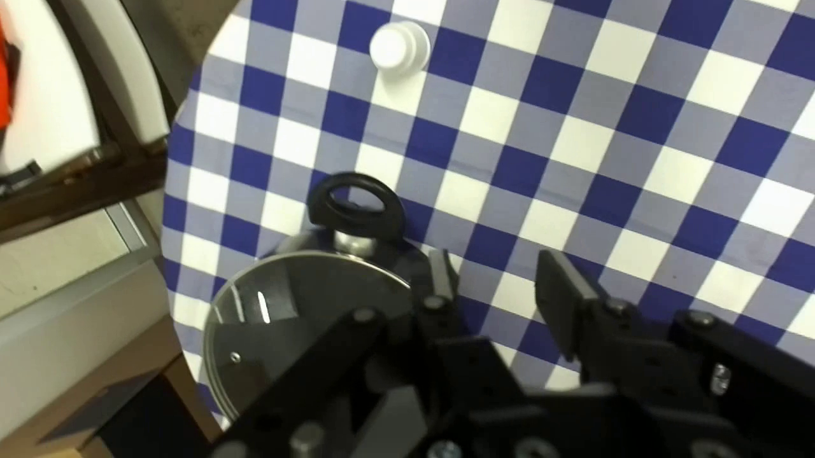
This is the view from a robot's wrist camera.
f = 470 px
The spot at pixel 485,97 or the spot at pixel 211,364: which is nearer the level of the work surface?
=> spot at pixel 485,97
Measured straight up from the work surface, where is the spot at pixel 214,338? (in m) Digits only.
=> 0.101
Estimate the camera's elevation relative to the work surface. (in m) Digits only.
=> 0.451
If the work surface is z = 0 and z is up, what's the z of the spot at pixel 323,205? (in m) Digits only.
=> 0.110
